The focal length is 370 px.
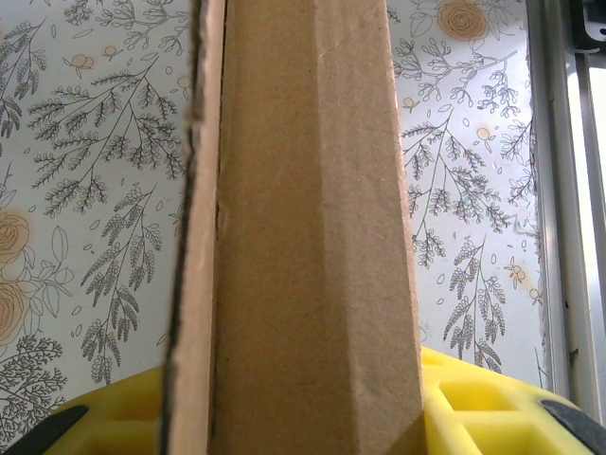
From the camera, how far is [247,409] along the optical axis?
0.06 m

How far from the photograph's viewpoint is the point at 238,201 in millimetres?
70

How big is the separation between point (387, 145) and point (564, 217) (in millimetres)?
224

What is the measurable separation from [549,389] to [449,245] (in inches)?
3.77

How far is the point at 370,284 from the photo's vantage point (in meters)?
0.07

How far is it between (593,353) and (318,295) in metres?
0.23

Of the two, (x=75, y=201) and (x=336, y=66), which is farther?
(x=75, y=201)

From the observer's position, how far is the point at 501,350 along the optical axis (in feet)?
0.68

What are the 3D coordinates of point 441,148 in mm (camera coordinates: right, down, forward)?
(89, -53, 243)

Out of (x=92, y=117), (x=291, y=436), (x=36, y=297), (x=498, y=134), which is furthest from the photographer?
(x=498, y=134)

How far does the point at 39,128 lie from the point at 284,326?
0.781 feet

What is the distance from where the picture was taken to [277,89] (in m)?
0.07

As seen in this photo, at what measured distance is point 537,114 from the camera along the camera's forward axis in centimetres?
25.8

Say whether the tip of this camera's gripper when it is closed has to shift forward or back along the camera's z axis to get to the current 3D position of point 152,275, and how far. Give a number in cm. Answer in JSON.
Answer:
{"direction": "forward", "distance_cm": 11.0}

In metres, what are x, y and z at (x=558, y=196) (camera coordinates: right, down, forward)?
(0.166, -0.021, 0.241)

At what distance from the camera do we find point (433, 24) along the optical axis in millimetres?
273

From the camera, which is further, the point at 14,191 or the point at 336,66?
the point at 14,191

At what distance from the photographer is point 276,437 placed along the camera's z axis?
6.0 cm

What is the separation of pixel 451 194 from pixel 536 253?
0.207 ft

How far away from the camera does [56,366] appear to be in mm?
186

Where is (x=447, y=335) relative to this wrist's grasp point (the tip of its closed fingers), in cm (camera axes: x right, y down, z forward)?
(7.8, 2.6, 11.4)

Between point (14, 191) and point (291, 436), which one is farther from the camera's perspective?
point (14, 191)

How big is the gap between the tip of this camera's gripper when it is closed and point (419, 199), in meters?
0.16

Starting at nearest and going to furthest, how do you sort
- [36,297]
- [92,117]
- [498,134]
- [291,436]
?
[291,436] < [36,297] < [92,117] < [498,134]

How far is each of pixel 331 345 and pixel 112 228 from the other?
18.7 cm

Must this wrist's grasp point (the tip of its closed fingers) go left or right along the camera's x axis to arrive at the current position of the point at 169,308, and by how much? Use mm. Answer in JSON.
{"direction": "left", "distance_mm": 76}

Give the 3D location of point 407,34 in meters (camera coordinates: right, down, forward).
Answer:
(0.074, -0.141, 0.268)
